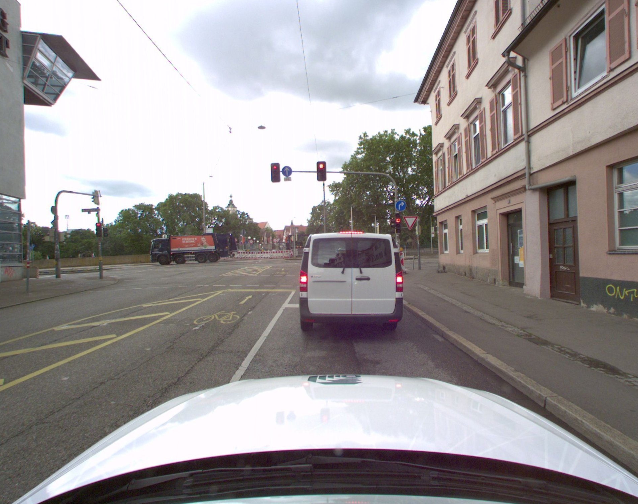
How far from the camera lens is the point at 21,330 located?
6.81m

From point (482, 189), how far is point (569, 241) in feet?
14.9

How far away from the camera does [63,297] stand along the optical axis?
1239 cm

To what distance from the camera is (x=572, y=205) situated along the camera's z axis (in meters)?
7.94

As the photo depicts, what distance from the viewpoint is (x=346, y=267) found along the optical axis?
556 centimetres

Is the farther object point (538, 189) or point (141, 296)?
point (141, 296)

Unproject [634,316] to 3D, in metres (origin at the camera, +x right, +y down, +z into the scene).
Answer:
(6.15, 1.24, 6.09)

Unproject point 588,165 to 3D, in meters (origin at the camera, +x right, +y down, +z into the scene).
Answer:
(6.09, -1.93, 7.08)

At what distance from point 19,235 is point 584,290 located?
88.5ft

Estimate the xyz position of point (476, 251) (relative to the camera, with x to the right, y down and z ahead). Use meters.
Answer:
(6.81, 0.00, 13.70)

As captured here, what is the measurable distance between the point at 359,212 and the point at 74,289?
34784mm

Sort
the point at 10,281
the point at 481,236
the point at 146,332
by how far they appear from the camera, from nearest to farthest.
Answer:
1. the point at 146,332
2. the point at 481,236
3. the point at 10,281

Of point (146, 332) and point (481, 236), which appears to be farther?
point (481, 236)

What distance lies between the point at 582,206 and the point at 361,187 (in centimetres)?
3475

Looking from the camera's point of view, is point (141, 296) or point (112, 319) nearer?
point (112, 319)

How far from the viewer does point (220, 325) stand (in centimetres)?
675

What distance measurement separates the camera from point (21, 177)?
1855 centimetres

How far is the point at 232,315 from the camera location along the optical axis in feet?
25.0

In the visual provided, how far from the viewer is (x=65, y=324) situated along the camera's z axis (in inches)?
280

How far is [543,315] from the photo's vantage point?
6.79m

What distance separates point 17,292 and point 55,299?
3421mm

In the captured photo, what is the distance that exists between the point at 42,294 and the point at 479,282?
57.2ft

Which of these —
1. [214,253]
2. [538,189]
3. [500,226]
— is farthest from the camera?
[214,253]
